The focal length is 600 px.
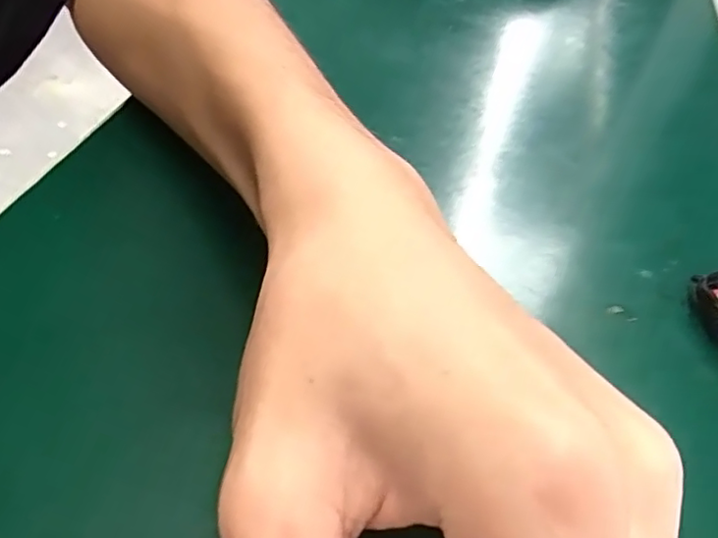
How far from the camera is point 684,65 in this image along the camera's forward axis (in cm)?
57.4

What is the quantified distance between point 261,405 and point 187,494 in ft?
0.191

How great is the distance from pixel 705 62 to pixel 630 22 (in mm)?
109

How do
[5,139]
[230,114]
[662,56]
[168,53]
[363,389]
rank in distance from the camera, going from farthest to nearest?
[5,139], [662,56], [168,53], [230,114], [363,389]

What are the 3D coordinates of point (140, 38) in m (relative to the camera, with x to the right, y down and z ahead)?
(-0.084, -0.089, 0.240)

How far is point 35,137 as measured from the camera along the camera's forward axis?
1.527 metres

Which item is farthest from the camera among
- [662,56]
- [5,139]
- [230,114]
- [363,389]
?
[5,139]

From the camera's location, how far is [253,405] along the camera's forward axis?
0.394 ft

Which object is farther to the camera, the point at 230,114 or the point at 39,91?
the point at 39,91

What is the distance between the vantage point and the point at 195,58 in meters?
0.208

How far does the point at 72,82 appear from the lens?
5.512 feet

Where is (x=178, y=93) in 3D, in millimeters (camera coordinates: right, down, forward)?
(-65, -63, 221)

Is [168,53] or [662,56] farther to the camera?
[662,56]

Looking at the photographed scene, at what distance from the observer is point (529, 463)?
0.087m

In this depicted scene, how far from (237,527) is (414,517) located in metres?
0.032

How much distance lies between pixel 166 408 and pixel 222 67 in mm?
106

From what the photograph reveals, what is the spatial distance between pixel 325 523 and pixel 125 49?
0.719ft

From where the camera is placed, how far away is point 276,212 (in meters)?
0.153

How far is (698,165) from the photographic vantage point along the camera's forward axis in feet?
2.249

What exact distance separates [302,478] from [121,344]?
4.39 inches

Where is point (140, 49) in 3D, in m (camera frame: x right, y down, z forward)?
(-0.085, -0.085, 0.241)

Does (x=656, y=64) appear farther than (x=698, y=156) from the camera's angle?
No

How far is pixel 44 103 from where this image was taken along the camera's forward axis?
1.603 m
